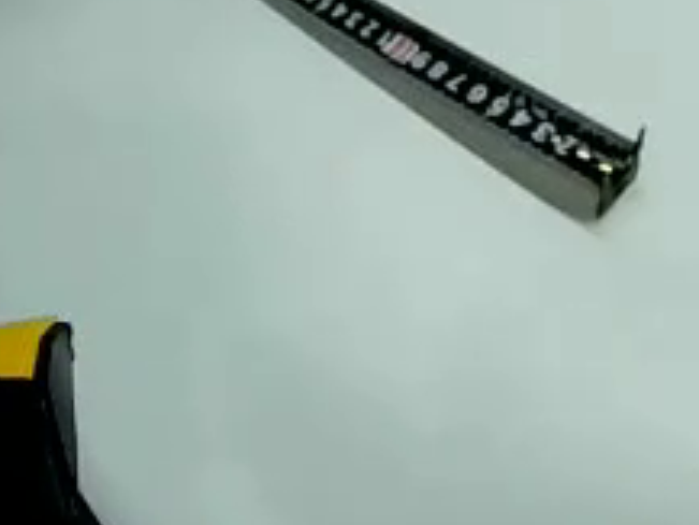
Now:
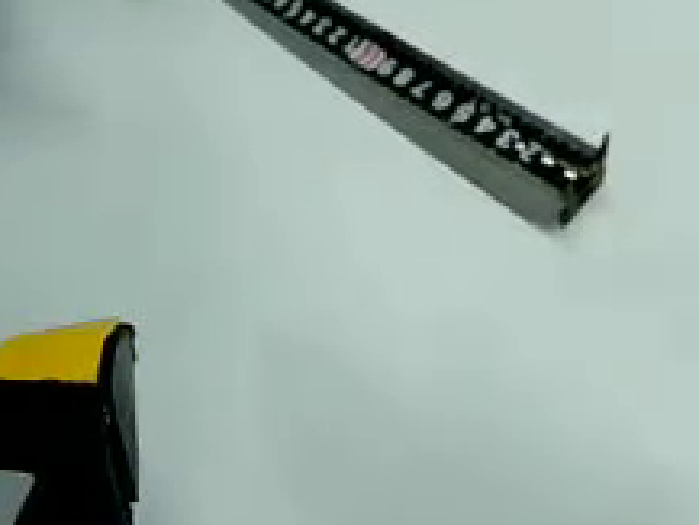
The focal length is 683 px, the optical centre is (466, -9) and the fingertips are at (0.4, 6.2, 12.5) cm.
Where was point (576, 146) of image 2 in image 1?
[613, 140]
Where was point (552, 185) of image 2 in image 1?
[588, 178]
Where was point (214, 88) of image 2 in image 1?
[238, 80]
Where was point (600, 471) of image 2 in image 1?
[637, 468]
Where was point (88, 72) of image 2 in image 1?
[109, 63]
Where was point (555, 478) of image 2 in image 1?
[592, 474]
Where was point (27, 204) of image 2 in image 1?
[38, 193]
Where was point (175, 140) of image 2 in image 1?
[203, 131]
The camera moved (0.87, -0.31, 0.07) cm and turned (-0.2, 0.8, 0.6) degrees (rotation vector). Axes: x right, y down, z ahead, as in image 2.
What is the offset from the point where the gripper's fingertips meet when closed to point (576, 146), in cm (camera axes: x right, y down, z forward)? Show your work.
In image 1: (613, 140)
Lens distortion: small
Without the rotation = (613, 140) rotated by (0.2, -0.8, -0.6) degrees = (604, 136)
Parallax in x = 604 − 576 = 28 px
Pixels from centre = 604 − 466 = 138 px
Depth = (focal length × move right − pixels from centre × move ahead) ÷ parallax = (683 × 0.87 − 138 × 0.07) ÷ 28 = (594.21 − 9.66) ÷ 28 = 584.55 ÷ 28 = 20.9 cm
Right of the camera ≈ 3.5 cm
Down from the camera ≈ 4.9 cm
From the fingertips = (right, down, depth) − fingertips = (3.5, 4.9, 20.9) − (0.4, 6.2, 12.5) = (3.1, -1.3, 8.4) cm
If I closed now, would that point be between the fingertips? no
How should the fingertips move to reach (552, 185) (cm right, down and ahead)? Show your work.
In image 1: (588, 178)
Lens distortion: too large to triangulate
Estimated depth ≈ 20.8 cm
Right of the camera ≈ 2.7 cm
Down from the camera ≈ 6.1 cm
From the fingertips = (right, down, depth) − fingertips = (2.7, 6.1, 20.8) − (0.4, 6.2, 12.5) = (2.3, -0.1, 8.3) cm
If I closed now, would that point be between the fingertips? no
